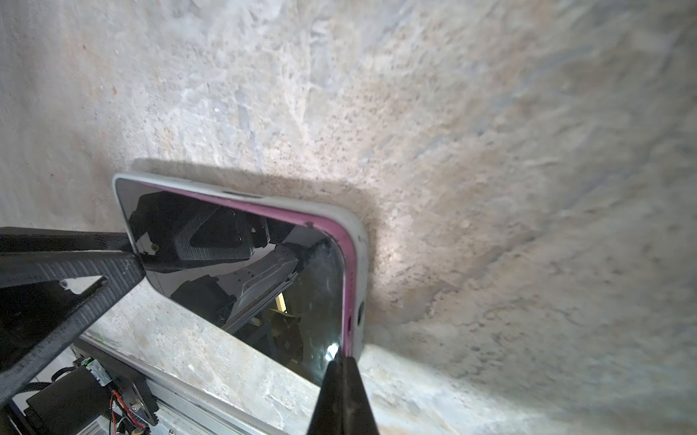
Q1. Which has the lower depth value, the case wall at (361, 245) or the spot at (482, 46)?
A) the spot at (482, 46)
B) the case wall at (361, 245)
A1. A)

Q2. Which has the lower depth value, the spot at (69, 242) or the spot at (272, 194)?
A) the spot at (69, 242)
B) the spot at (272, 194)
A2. B)

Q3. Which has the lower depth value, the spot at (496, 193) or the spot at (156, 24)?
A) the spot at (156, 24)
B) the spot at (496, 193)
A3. B)

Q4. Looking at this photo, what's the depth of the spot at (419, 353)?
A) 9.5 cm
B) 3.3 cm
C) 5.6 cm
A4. A)

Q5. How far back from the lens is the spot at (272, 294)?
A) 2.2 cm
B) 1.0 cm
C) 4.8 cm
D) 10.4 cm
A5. D)

